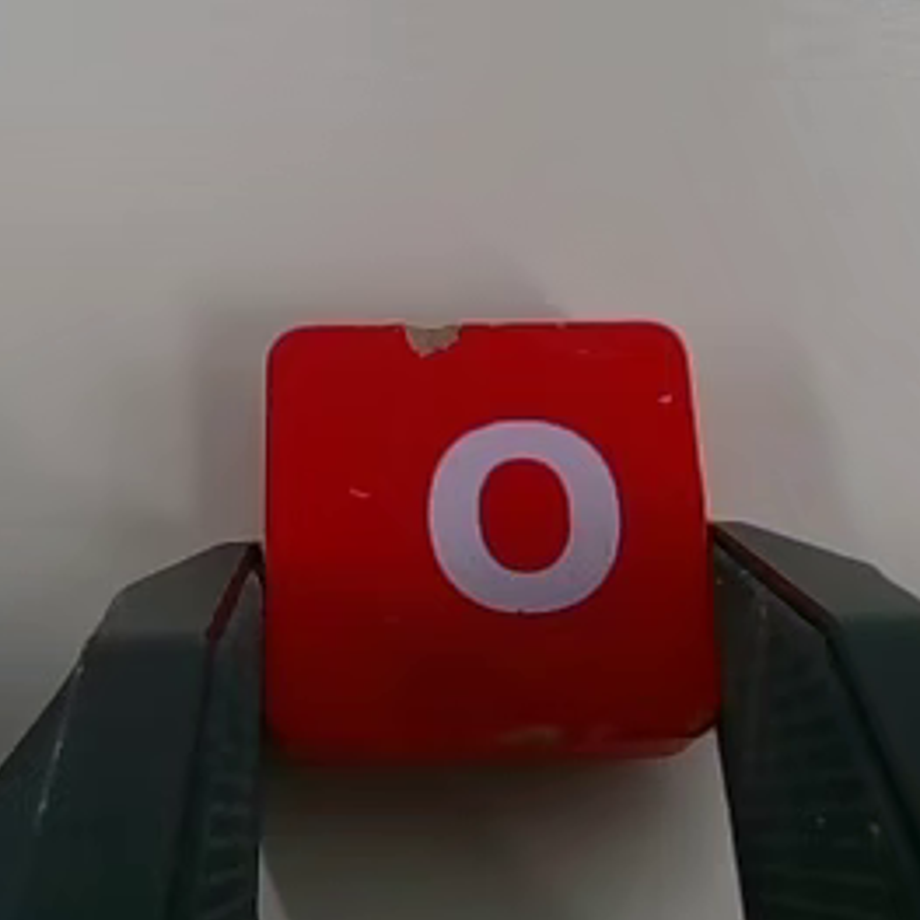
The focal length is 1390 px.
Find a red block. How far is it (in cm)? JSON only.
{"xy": [484, 498], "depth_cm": 9.9}
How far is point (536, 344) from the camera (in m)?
0.102
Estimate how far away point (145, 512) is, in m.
0.120
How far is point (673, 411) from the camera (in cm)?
10.1
